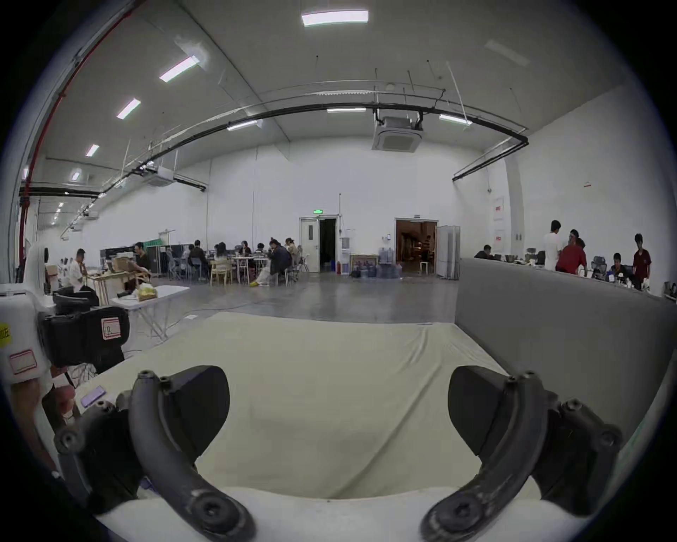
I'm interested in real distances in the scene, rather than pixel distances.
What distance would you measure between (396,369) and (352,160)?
6900 millimetres

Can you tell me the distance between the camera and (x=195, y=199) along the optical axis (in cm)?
672.3

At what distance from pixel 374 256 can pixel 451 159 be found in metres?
4.592

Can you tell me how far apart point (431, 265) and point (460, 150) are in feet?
14.769

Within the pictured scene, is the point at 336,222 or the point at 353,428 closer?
the point at 353,428

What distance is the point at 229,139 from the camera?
537.5cm

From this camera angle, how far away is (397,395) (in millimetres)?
674

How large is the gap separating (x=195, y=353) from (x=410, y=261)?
7.129 metres

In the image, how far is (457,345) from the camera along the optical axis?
1.005 m

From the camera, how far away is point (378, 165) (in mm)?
6177

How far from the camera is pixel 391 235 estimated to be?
6.499 meters

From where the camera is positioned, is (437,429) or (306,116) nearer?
(437,429)

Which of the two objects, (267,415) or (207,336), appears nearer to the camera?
(267,415)

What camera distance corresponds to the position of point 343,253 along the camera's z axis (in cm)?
677.9

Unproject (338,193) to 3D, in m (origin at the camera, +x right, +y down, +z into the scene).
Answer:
(-0.006, -2.632, 6.487)

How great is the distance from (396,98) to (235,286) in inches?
242.73

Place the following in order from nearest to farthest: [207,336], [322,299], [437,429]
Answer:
1. [437,429]
2. [207,336]
3. [322,299]

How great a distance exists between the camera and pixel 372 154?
6130 mm

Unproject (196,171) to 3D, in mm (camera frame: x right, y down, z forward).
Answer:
(-6176, -4342, 6595)

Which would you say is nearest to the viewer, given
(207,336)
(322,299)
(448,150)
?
(207,336)

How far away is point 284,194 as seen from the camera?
6.579m

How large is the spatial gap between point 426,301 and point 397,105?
3.781m

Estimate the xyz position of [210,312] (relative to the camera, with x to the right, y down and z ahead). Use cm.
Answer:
(-211.5, 67.1, 284.8)
